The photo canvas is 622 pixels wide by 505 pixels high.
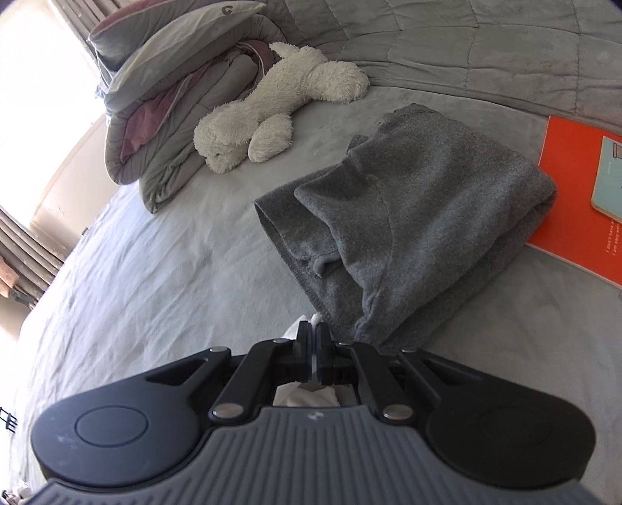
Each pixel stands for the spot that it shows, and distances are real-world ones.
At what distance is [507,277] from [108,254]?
89.1cm

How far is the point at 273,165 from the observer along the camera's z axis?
0.41m

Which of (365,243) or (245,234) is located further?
(245,234)

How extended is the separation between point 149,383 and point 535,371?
7.38 inches

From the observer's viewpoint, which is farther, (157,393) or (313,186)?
(313,186)

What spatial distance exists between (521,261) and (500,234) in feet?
0.10

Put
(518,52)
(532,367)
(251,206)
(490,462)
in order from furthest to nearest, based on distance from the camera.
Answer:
1. (251,206)
2. (518,52)
3. (532,367)
4. (490,462)

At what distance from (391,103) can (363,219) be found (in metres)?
0.25

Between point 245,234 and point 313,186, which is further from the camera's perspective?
point 245,234

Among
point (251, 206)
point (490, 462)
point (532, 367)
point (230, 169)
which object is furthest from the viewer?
point (230, 169)

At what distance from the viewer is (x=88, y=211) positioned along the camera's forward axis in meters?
1.94

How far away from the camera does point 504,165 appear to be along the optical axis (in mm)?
170

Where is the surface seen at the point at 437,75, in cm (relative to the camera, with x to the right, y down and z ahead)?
(16.1, -23.7, 29.5)

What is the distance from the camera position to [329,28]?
446 millimetres

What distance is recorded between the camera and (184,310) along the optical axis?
332mm

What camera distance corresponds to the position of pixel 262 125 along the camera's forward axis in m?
0.43

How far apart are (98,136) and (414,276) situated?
259.1cm

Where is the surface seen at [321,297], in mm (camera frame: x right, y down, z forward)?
(5, 27, 194)

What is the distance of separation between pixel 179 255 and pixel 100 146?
224.3 cm

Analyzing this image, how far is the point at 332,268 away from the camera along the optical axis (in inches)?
7.73

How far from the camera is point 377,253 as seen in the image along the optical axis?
17.6 cm

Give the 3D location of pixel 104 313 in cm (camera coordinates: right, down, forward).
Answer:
(-42.4, 11.3, 46.9)

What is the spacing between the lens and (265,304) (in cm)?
27.1
